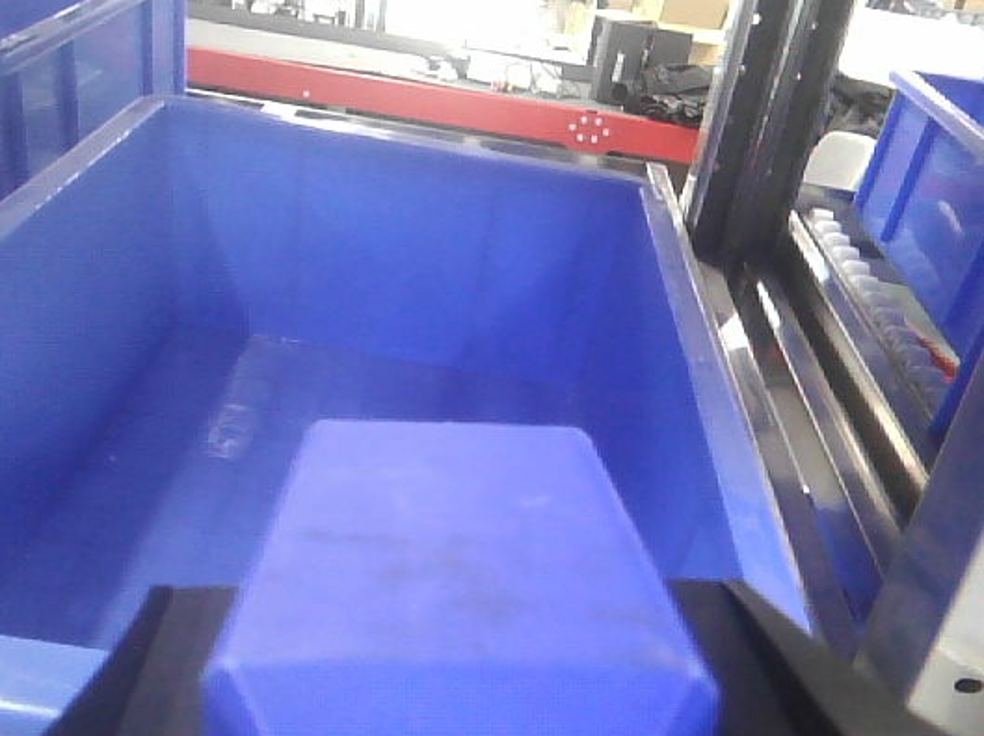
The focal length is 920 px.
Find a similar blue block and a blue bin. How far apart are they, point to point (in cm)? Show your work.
Similar blue block: pixel (456, 677), depth ≈ 6.9 cm
Blue bin: pixel (64, 52), depth ≈ 75.0 cm
Offset across the image ≈ 42.9 cm
Depth offset = 75.0 - 6.9 = 68.1 cm
Distance = sqrt(offset across the image^2 + depth offset^2) = sqrt(42.9^2 + 68.1^2) = 80.5 cm
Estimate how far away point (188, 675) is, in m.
0.089
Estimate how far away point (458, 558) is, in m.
0.084
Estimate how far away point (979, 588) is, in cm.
39.0
